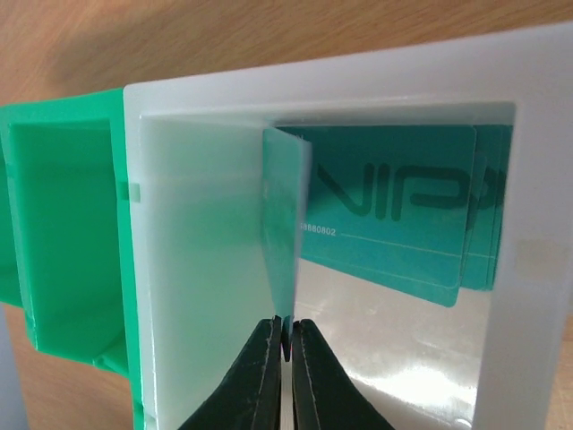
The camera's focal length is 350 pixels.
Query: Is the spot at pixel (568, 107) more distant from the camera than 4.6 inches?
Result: no
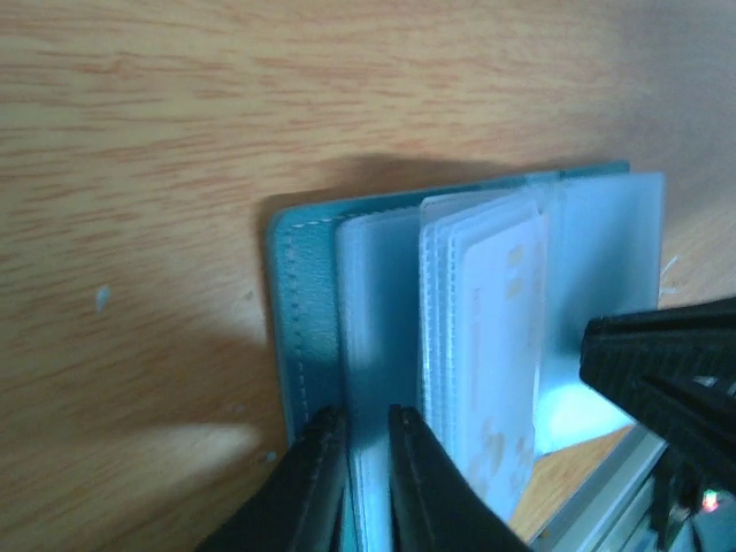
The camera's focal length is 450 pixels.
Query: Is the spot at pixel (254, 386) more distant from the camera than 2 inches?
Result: yes
